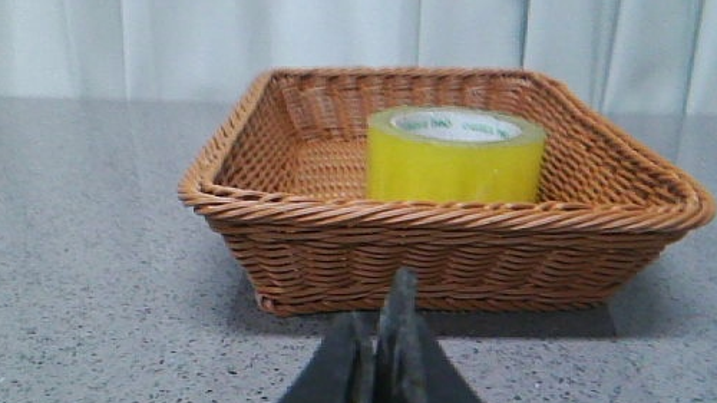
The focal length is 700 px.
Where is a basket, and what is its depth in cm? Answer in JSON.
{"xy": [357, 254], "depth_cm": 30.8}
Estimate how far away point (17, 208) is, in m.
0.469
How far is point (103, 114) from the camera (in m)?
0.727
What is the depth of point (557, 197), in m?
0.456
